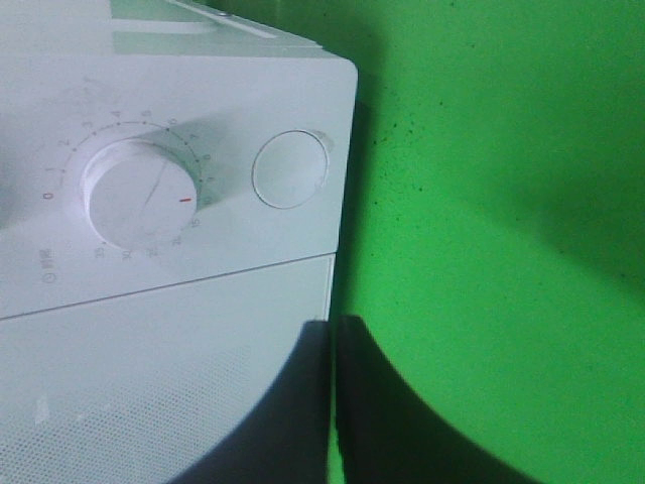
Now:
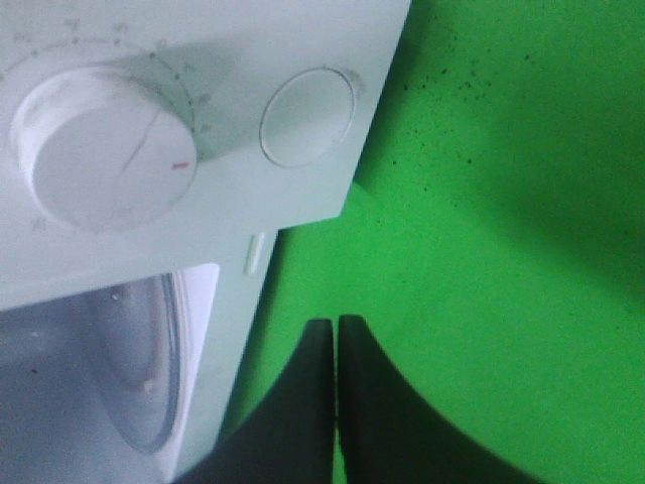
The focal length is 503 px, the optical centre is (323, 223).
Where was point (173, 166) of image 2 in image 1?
[180, 201]
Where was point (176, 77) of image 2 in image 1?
[185, 143]
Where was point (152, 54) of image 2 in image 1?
[167, 129]
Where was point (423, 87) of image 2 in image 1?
[385, 139]
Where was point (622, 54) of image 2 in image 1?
[493, 89]
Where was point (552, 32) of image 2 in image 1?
[453, 83]
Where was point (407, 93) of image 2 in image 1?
[376, 146]
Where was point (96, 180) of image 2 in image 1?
[129, 211]
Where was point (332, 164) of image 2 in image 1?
[319, 205]
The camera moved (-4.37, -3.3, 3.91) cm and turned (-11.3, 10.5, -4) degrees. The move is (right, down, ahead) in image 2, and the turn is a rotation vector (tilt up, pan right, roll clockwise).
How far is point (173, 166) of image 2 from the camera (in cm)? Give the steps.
In image 1: (180, 201)
Lens distortion: small
Corrected for the turn = (180, 201) rotated by (11.3, -10.5, 4) degrees = (73, 79)
Disparity in x = 73 - 173 = -100 px
Pixels from centre = 73 - 323 = -250 px
Depth = (focal length * move right - pixels from centre * move ahead) / disparity = (503 * (-4.37) - (-250) * 3.91) / (-100) = (-2198.11 - (-977.5)) / (-100) = -1220.61 / (-100) = 12.2 cm
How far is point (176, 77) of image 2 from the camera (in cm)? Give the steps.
In image 1: (185, 143)
Lens distortion: small
Corrected for the turn = (185, 143) rotated by (11.3, -10.5, 4) degrees = (78, 12)
Disparity in x = 78 - 176 = -98 px
Pixels from centre = 78 - 323 = -245 px
Depth = (focal length * move right - pixels from centre * move ahead) / disparity = (503 * (-4.37) - (-245) * 3.91) / (-98) = (-2198.11 - (-957.95)) / (-98) = -1240.16 / (-98) = 12.7 cm
